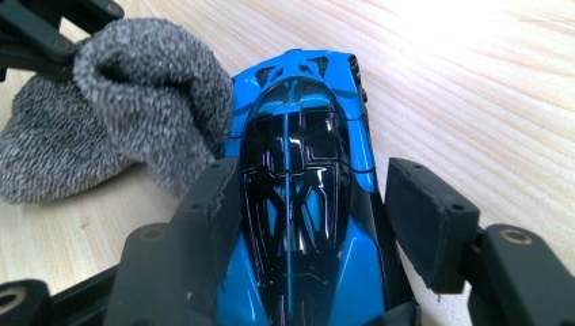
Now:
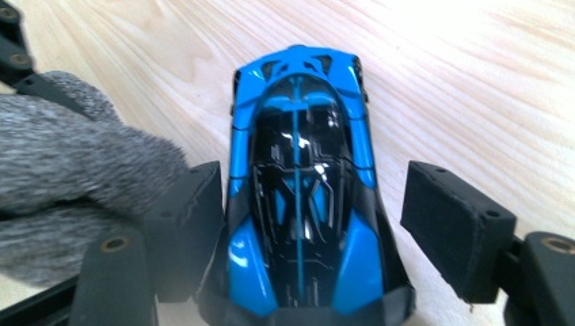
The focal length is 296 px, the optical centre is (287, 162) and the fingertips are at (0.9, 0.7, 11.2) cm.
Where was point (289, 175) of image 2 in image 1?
[280, 182]
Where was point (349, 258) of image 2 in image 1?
[345, 271]
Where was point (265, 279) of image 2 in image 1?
[254, 295]
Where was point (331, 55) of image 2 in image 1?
[327, 56]
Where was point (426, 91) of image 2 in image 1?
[433, 94]
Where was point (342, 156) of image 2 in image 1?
[337, 159]
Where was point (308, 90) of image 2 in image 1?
[303, 93]
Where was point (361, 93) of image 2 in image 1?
[359, 92]
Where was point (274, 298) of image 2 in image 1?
[264, 317]
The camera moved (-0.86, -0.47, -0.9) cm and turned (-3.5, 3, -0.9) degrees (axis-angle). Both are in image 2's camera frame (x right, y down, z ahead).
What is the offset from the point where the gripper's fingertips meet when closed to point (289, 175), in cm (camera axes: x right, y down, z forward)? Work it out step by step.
In image 1: (280, 182)
Lens distortion: small
Without the rotation = (280, 182) rotated by (3.5, -3, 0.9) degrees = (264, 164)
Disparity in x = 264 - 289 = -25 px
Pixels from centre = 264 - 287 = -23 px
Depth = (focal length × move right - pixels from centre × move ahead) / disparity = (296 × (-0.86) - (-23) × (-0.9)) / (-25) = (-254.56 - 20.7) / (-25) = -275.26 / (-25) = 11.0 cm
Right of the camera = (x - centre x) × depth / focal length = (289 - 287) × 11.0 / 296 = 0.1 cm
Down from the camera = (y - centre y) × depth / focal length = (175 - 162) × 11.0 / 296 = 0.5 cm
From the fingertips = (right, down, depth) - fingertips = (0.1, 0.5, 11.0) - (0.9, 0.7, 11.2) = (-0.8, -0.2, -0.2) cm
Is that point where the fingertips would close? yes
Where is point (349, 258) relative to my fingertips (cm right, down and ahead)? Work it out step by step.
In image 1: (345, 271)
Lens distortion: small
Without the rotation = (345, 271) rotated by (3.5, -3, 0.9) degrees = (327, 251)
Disparity in x = 327 - 349 = -22 px
Pixels from centre = 327 - 287 = 40 px
Depth = (focal length × move right - pixels from centre × move ahead) / disparity = (296 × (-0.86) - 40 × (-0.9)) / (-22) = (-254.56 - (-36)) / (-22) = -218.56 / (-22) = 9.9 cm
Right of the camera = (x - centre x) × depth / focal length = (349 - 287) × 9.9 / 296 = 2.1 cm
Down from the camera = (y - centre y) × depth / focal length = (258 - 162) × 9.9 / 296 = 3.2 cm
From the fingertips = (right, down, depth) - fingertips = (2.1, 3.2, 9.9) - (0.9, 0.7, 11.2) = (1.2, 2.5, -1.3) cm
Is that point where the fingertips would close? no
